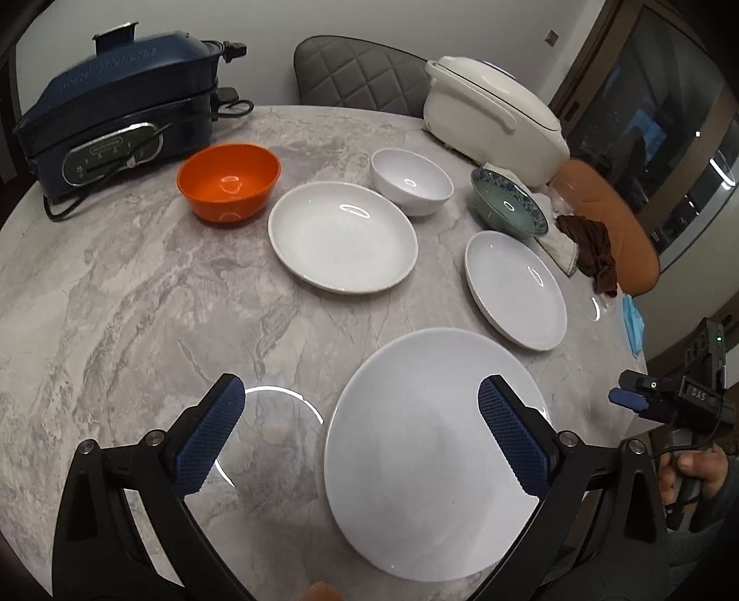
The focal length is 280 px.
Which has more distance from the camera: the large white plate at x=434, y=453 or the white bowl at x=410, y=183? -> the white bowl
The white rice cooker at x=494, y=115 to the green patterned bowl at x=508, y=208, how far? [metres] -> approx. 0.18 metres
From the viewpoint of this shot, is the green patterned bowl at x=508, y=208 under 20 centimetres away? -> nope
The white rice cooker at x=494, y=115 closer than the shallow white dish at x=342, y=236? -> nope
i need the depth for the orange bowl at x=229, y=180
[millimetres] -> approx. 293 millimetres
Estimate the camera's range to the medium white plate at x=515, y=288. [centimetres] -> approx. 34 centimetres
